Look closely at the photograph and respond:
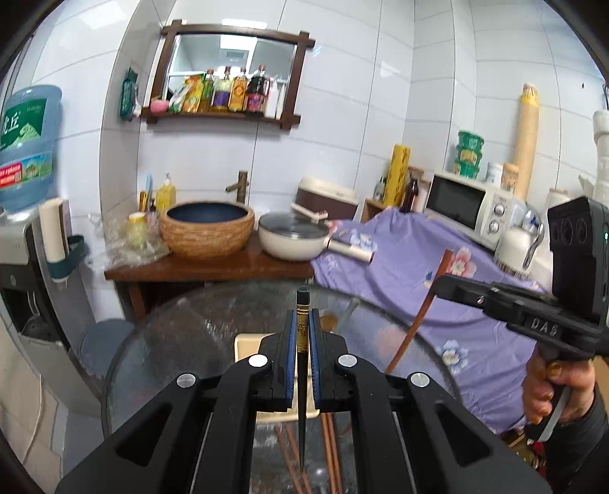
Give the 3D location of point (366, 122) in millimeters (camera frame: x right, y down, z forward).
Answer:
(362, -772, 1160)

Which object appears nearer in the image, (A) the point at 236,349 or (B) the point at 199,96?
(A) the point at 236,349

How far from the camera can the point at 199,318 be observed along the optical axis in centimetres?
53.9

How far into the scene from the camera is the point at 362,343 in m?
0.549

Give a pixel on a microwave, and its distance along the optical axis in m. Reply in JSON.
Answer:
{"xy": [468, 205], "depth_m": 0.818}

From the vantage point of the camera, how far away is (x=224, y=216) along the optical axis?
3.277ft

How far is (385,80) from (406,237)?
0.979 m

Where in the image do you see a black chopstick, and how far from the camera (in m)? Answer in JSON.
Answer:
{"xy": [303, 304], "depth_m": 0.127}

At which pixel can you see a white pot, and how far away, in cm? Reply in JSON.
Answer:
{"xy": [293, 239], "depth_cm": 82.1}

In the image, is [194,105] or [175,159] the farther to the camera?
[175,159]

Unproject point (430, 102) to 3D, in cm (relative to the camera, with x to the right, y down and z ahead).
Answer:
(74.1, -90.4, 100.1)

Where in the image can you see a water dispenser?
(27,152)

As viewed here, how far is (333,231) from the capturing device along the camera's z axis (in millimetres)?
983

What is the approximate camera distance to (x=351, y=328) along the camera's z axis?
59.5 centimetres

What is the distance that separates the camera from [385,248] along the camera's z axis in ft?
3.244

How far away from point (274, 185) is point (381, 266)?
2.212 ft

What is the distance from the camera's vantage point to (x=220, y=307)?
0.595 meters

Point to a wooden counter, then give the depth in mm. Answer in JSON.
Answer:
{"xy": [213, 266], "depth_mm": 773}

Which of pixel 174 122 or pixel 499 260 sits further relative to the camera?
pixel 174 122

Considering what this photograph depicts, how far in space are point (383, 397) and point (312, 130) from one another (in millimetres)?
1250

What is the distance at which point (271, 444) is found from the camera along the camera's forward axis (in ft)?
0.935

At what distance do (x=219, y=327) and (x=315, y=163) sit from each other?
977 millimetres

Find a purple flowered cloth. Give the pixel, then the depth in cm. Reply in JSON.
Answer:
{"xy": [400, 258], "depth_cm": 95.2}
